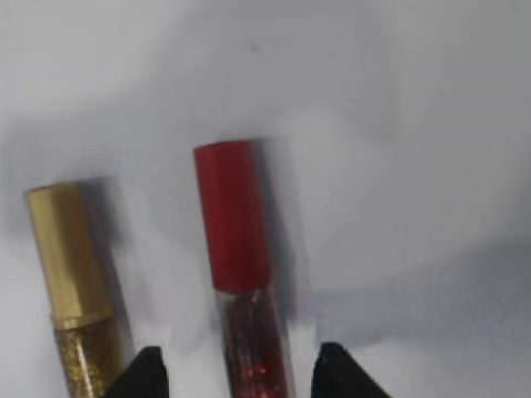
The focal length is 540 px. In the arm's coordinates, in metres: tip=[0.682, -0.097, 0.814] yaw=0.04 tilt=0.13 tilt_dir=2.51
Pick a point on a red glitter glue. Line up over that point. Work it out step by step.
Red glitter glue: pixel (260, 389)
Spot straight below the gripper: (237, 353)
Error right in the image ≈ 0.006 m
Error up in the image ≈ -0.008 m
Image right, in the arm's axes = (cos(yaw), sin(yaw)) = (cos(0.04), sin(0.04)) = (0.999, 0.040)
Image up, in the arm's axes = (-sin(yaw), cos(yaw)) = (-0.040, 0.999)
Move = error right · image right + error up · image up = 0.006 · (0.999, 0.040) + (-0.008) · (-0.040, 0.999) = (0.006, -0.008) m
New position = tip + move = (0.682, -0.097) + (0.006, -0.008) = (0.688, -0.105) m
Distance to move = √(0.006² + (-0.008)²) = 0.010 m
Lined up before the move (within 0.02 m)? 0.010 < 0.02, so yes
